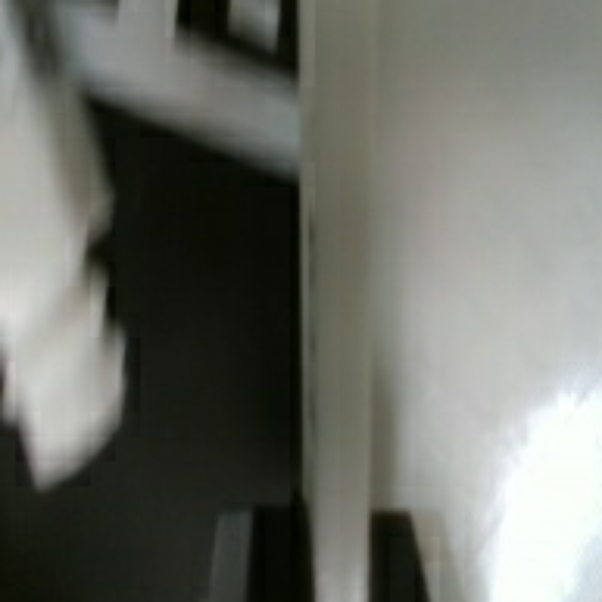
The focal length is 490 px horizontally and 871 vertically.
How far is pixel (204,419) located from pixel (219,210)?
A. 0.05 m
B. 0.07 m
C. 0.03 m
C
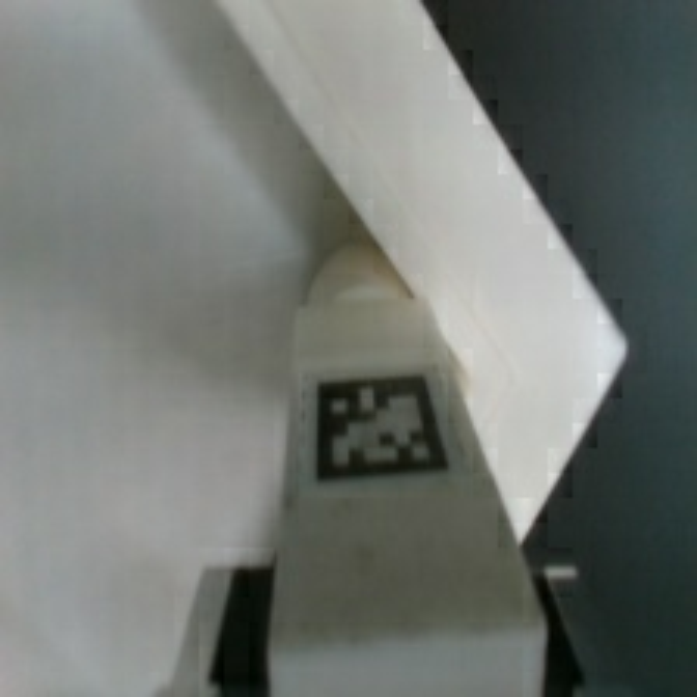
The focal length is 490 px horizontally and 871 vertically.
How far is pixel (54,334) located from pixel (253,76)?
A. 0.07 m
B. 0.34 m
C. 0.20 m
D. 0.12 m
A
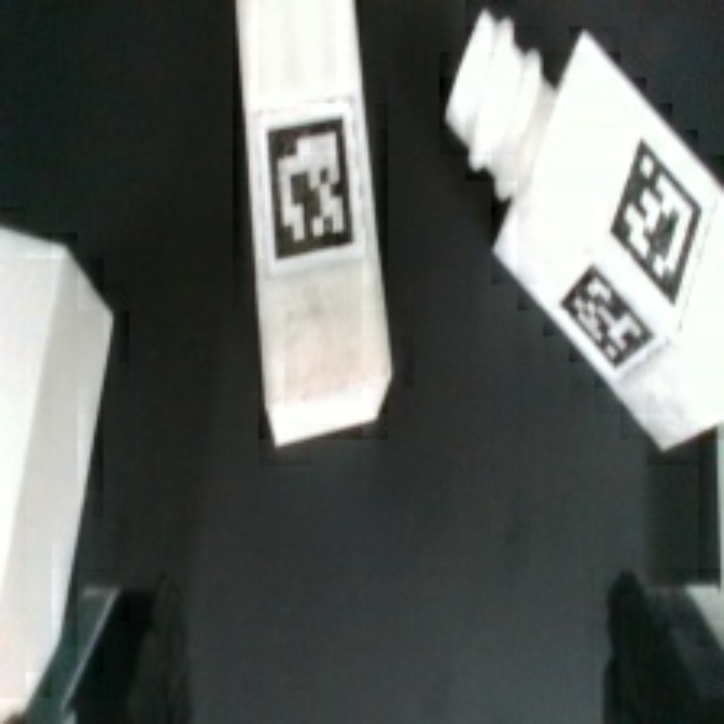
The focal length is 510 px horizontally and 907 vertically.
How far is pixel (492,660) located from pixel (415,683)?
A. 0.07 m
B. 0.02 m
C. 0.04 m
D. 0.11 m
B
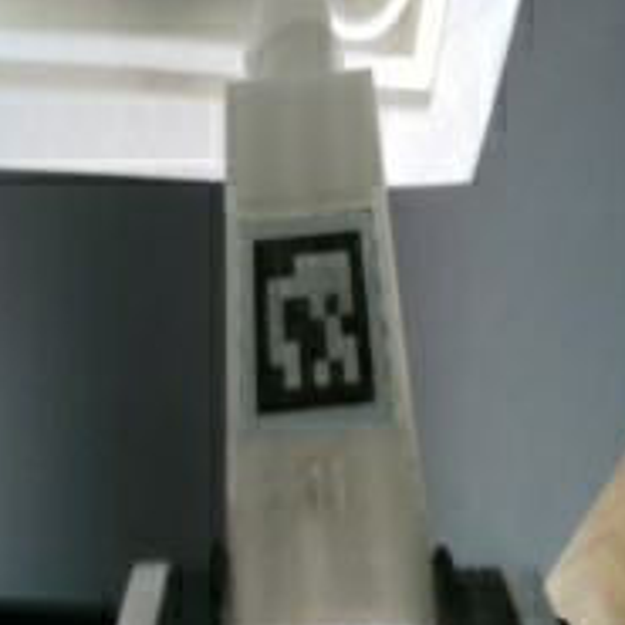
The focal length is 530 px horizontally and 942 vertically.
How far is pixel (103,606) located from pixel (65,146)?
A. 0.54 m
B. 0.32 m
B
